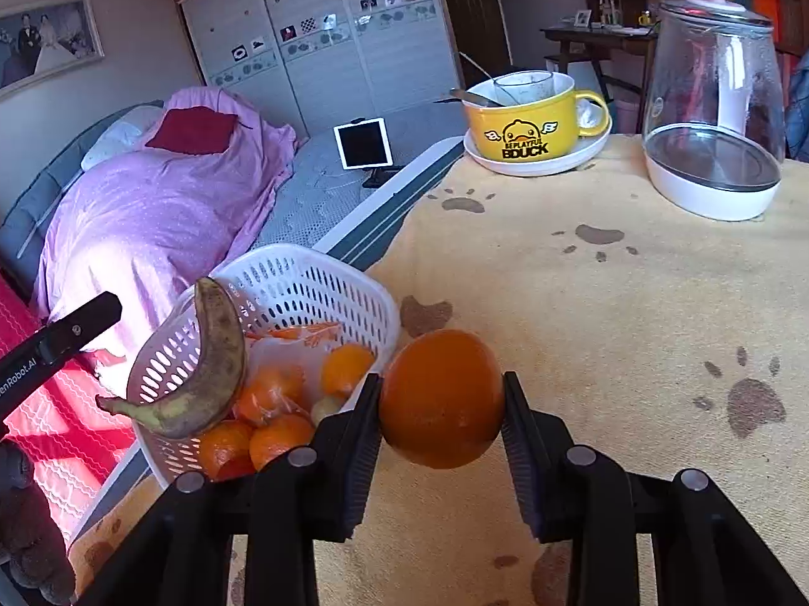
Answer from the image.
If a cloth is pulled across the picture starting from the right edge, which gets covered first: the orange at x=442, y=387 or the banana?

The orange

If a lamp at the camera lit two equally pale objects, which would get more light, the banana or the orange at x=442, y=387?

The orange

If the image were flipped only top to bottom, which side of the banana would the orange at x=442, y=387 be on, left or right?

Right

